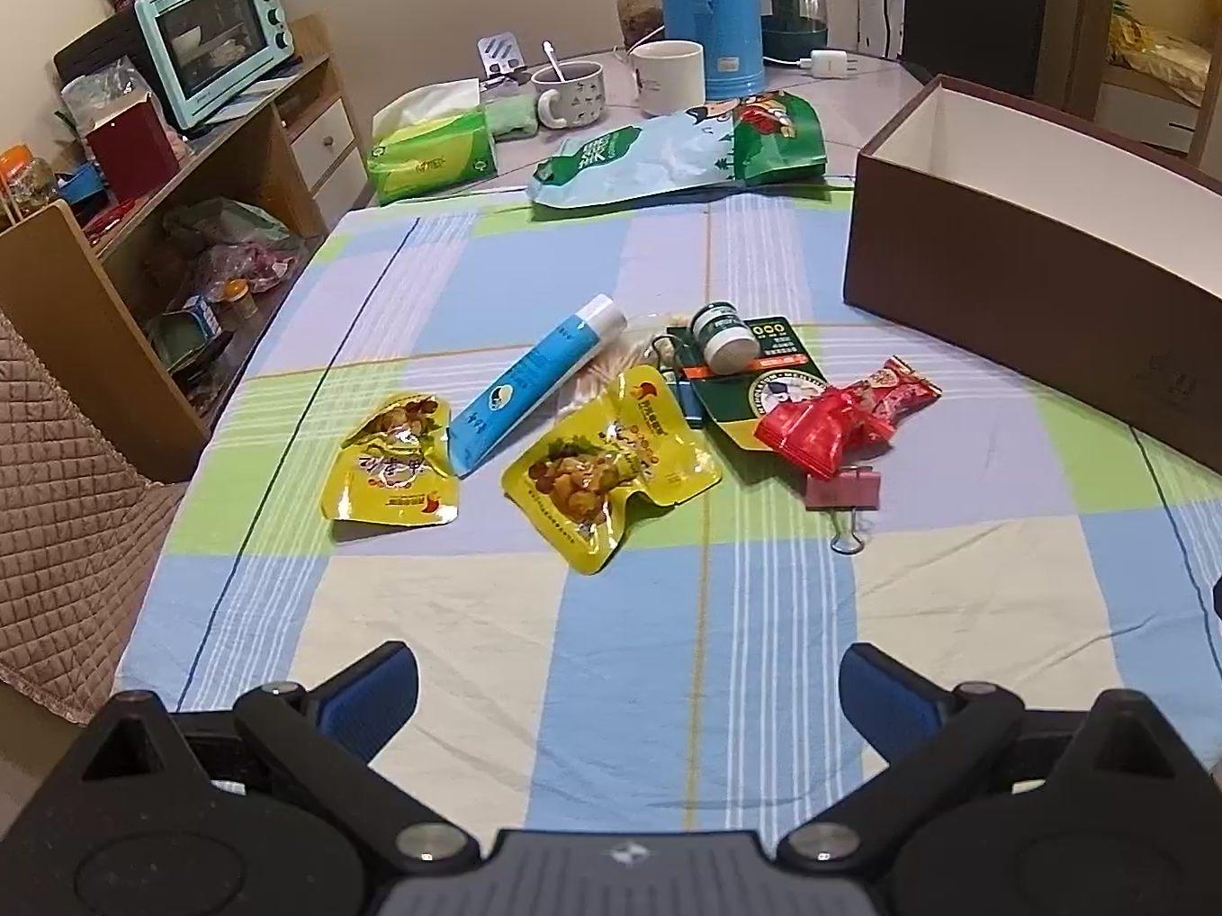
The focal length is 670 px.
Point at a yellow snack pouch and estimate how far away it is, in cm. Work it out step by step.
Pixel: (628, 444)
Edge pixels: (535, 526), (683, 417)
Span in pixels = sqrt((683 - 535)**2 + (526 - 417)**2) = 184 px
True span ~ 10.5 cm
Depth = focal length * true span / span in pixels = 670 * 10.5 / 184 = 38.2 cm
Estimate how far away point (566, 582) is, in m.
0.342
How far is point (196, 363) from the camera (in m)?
0.905
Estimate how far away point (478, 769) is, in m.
0.284
